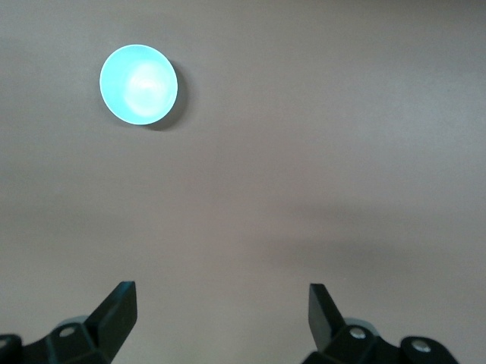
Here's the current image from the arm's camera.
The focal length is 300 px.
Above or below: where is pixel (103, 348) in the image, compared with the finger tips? Below.
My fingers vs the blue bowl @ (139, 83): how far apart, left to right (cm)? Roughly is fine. Left: 16 centimeters.
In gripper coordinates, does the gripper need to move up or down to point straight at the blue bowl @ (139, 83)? Up.
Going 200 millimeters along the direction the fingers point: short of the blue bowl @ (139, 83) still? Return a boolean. True
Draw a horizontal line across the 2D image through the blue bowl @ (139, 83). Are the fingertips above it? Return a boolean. False.
